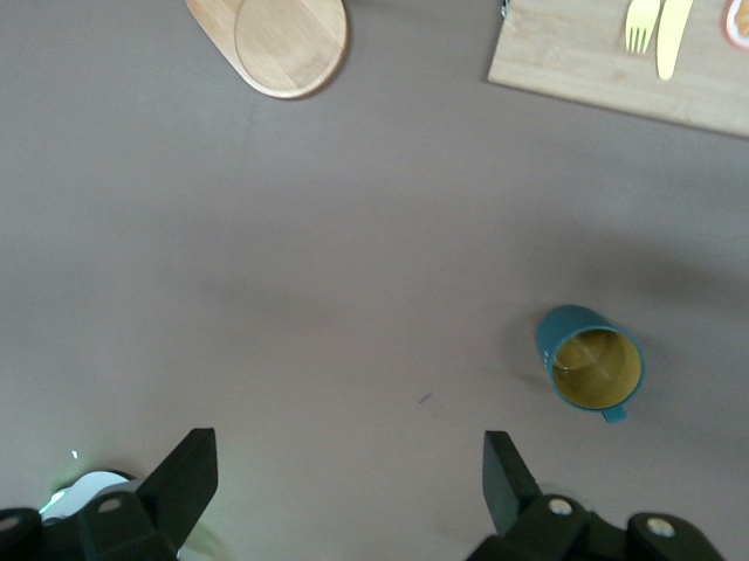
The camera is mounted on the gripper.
<question>in the photo, does the cup have to go down or up to get to the cutting board at pixel [559, 47]?</question>
<answer>up</answer>
<question>Does the cutting board at pixel [559, 47] have to shift right or left so it's in the horizontal middle of the photo?</question>
<answer>left</answer>
<question>Would the cup have to shift to the right or to the left to be centred horizontally in the shot?</question>
<answer>left</answer>
<question>Moving 170 mm along the pointing direction, do the gripper's fingertips undershoot the cup? True or false?</question>
<answer>true</answer>
